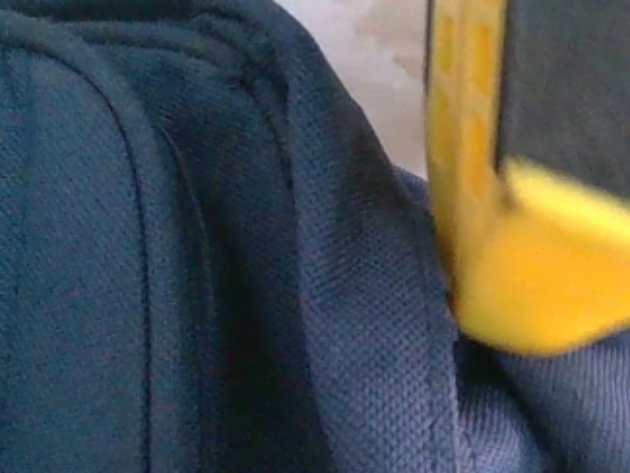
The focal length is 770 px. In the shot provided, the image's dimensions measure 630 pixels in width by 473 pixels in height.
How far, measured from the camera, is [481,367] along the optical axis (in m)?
0.123

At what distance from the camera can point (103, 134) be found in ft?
0.454

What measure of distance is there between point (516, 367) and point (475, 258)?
30 millimetres

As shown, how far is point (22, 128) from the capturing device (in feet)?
0.480

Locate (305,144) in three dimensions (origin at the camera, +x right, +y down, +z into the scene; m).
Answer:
(-0.001, -0.013, 0.115)

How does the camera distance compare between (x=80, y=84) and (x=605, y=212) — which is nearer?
(x=605, y=212)

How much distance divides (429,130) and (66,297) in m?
0.066

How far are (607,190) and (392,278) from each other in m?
0.030

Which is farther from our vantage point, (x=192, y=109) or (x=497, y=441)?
(x=192, y=109)

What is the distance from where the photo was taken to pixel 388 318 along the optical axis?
9.4cm

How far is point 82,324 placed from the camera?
0.427 feet

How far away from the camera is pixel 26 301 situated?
0.448 ft

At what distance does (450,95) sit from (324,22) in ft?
0.556

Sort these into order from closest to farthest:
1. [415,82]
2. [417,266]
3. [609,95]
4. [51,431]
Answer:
[609,95] → [417,266] → [51,431] → [415,82]

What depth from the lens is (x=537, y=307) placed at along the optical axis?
3.99 inches

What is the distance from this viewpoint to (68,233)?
135 mm

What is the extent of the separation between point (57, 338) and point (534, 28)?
0.306 feet

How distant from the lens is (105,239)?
0.132m

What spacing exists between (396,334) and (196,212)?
0.059m

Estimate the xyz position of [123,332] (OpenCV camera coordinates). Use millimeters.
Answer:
(-30, 16, 126)

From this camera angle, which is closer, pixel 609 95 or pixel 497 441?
pixel 609 95

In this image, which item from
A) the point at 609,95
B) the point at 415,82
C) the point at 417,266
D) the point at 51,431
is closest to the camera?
the point at 609,95

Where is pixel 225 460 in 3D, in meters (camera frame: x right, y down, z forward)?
(-0.014, 0.037, 0.125)
